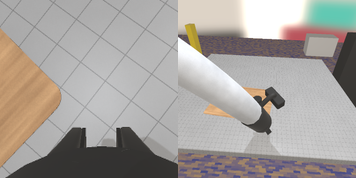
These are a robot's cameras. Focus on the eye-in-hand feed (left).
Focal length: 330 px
(1) For this image, determine the depth of the point at x=138, y=133.
Solution: It's roughly 16.9 cm from the lens.
(2) How much distance separates the camera from the point at x=136, y=99?
Solution: It's about 17.2 cm away.
(3) The point at x=125, y=23 and the point at x=40, y=64: distance?
Solution: Around 5.2 cm, point to point.
(4) Say the depth of the point at x=137, y=11.
Solution: That's 17.9 cm.
(5) How far does the point at x=5, y=62 lie from the point of view of this shot?
Solution: The depth is 19.2 cm.
(6) What's the distance to the point at x=40, y=64 from the camera position?
Solution: Somewhere near 18.8 cm.
(7) is the point at x=125, y=23 closer than 10 cm to the camera
Solution: No
(8) Is the point at x=96, y=138 at less than 10 cm from the camera?
Solution: No
